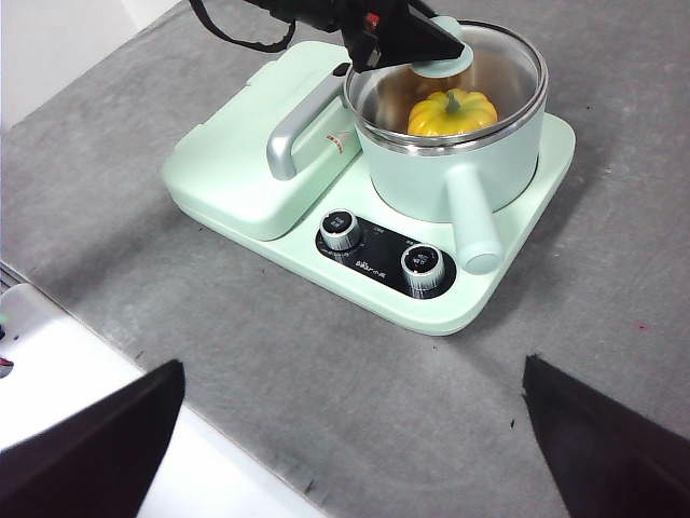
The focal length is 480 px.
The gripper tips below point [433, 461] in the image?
no

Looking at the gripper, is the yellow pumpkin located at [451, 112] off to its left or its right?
right

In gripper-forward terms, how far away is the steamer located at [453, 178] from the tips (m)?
roughly 0.260 m

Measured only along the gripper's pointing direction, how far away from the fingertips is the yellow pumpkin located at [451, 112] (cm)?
roughly 33.8 cm

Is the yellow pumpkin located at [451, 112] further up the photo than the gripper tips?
yes

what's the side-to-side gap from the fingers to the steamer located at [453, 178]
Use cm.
7.5 cm right

